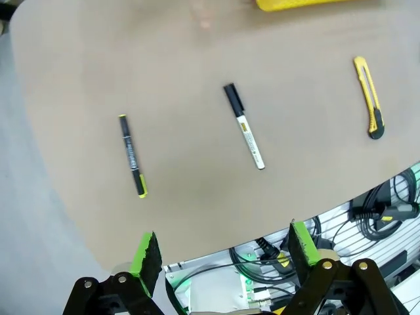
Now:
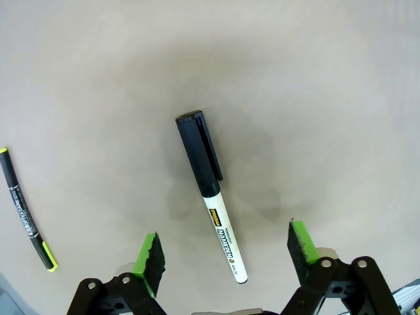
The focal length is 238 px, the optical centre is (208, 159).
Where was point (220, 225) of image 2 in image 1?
[246, 132]
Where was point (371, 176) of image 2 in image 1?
[312, 103]
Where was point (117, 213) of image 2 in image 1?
[195, 138]
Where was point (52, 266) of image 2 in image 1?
[143, 192]
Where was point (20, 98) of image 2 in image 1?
[138, 86]
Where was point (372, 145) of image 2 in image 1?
[307, 89]
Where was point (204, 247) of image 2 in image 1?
[240, 150]
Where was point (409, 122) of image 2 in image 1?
[325, 76]
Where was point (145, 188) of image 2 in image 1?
[210, 121]
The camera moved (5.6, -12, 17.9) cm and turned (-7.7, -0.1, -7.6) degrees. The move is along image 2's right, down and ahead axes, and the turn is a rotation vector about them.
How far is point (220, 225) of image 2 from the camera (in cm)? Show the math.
Same point in image 1: (246, 132)
Lens distortion: small
Without the rotation = (246, 132) rotated by (7.7, 0.1, 7.6) degrees = (253, 104)
Parallax in y = 104 - 225 = -121 px
Pixels from centre = 104 - 159 = -55 px
Depth = (focal length · move down - pixels from centre · move ahead) / parallax = (238 · (-12) - (-55) · 17.9) / (-121) = (-2856 - (-984.5)) / (-121) = -1871.5 / (-121) = 15.5 cm
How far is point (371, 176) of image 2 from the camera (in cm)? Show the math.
Same point in image 1: (312, 103)
Lens distortion: too large to triangulate
Estimated depth ≈ 14.2 cm
